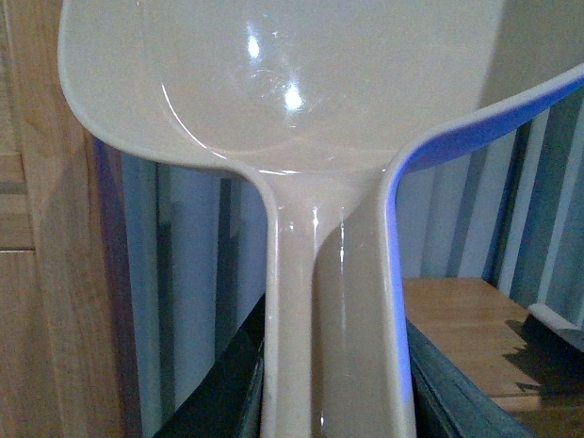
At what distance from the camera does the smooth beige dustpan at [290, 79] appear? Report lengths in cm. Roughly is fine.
19 centimetres
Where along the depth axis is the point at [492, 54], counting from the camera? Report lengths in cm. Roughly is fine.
17 centimetres
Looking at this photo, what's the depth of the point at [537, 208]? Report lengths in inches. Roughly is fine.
34 inches
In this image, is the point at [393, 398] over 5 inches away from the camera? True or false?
false
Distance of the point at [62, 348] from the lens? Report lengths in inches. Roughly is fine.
12 inches
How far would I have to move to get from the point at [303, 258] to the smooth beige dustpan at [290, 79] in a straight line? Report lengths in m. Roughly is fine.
0.12 metres
